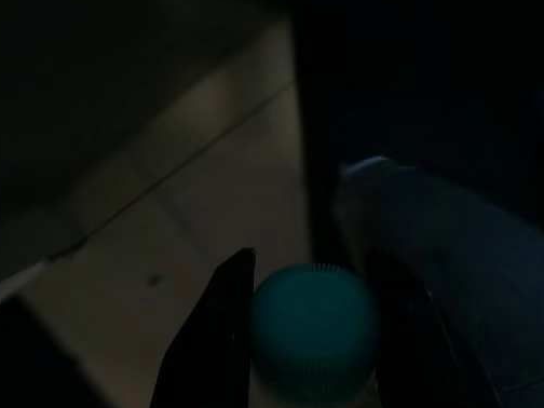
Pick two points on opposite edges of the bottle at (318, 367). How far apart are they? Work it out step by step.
Real size ≈ 2.4 cm
Opposite edges: (253, 367), (374, 367)
Size in the image = 374 - 253 = 121 px
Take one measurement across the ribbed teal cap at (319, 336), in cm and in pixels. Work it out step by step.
Real size ≈ 2.4 cm
Opposite edges: (252, 336), (377, 336)
Size in the image = 377 - 252 = 125 px
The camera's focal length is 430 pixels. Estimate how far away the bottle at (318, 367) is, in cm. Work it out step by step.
Depth = focal length * real size / size in the image = 430 * 2.4 / 121 = 8.5 cm
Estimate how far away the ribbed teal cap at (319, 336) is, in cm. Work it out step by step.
Depth = focal length * real size / size in the image = 430 * 2.4 / 125 = 8.3 cm
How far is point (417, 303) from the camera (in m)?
0.077
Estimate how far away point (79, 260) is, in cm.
66.5
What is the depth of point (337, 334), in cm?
8.1
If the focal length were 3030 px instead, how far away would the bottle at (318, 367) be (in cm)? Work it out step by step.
Depth = focal length * real size / size in the image = 3030 * 2.4 / 121 = 60.1 cm
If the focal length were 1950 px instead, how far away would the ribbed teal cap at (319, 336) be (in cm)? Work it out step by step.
Depth = focal length * real size / size in the image = 1950 * 2.4 / 125 = 37.4 cm
